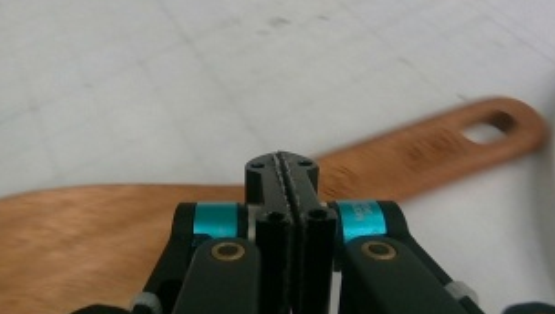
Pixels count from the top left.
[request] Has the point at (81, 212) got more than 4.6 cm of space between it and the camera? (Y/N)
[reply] Y
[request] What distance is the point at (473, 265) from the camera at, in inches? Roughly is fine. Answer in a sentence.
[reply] Relative to the camera, the point at (473, 265) sits at a depth of 5 in.
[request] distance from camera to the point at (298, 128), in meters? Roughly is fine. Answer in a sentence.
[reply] The camera sees the point at (298, 128) at a depth of 0.15 m.
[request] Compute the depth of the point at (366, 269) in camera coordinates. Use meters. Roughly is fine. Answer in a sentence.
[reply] Looking through the camera, the point at (366, 269) is about 0.06 m away.
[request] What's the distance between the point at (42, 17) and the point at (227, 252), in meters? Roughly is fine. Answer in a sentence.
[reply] As the crow flies, the point at (42, 17) to the point at (227, 252) is 0.18 m.
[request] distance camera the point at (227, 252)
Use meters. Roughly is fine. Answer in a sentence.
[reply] The distance between the lens and the point at (227, 252) is 0.06 m.
